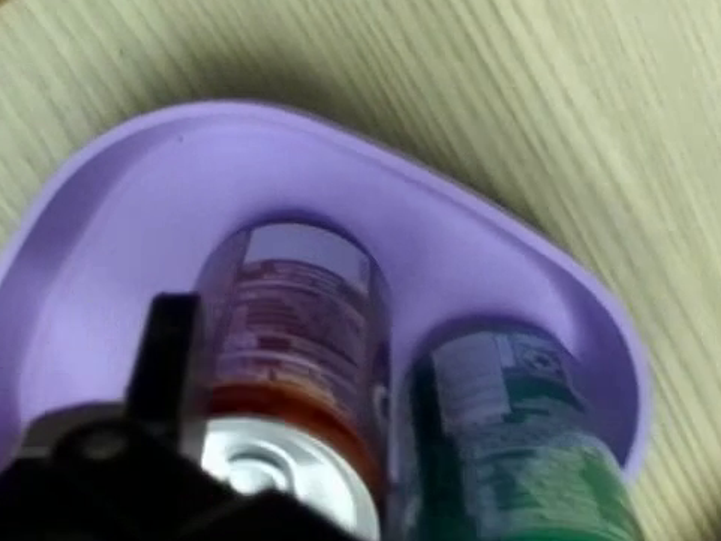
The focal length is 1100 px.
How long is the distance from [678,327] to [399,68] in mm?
112

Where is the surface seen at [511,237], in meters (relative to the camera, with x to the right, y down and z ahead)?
(0.042, -0.009, 0.309)

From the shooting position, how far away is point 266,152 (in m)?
0.302

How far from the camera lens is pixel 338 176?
0.998ft

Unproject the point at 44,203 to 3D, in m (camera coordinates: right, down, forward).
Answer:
(-0.085, -0.018, 0.288)

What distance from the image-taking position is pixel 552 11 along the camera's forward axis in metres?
0.285

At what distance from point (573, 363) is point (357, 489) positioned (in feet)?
0.354

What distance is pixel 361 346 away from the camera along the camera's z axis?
0.268 m

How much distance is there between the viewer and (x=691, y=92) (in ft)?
0.961

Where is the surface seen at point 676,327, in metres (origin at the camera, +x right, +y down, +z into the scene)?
(0.091, 0.016, 0.324)

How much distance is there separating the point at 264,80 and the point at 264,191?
1.24 inches

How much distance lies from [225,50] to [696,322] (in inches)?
6.10

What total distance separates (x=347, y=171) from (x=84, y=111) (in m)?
0.076

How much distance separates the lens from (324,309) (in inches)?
10.54

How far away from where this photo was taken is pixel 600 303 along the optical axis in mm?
296

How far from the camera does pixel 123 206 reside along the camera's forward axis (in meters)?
0.313

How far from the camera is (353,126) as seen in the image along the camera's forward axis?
0.988ft

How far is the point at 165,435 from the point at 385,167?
0.608ft
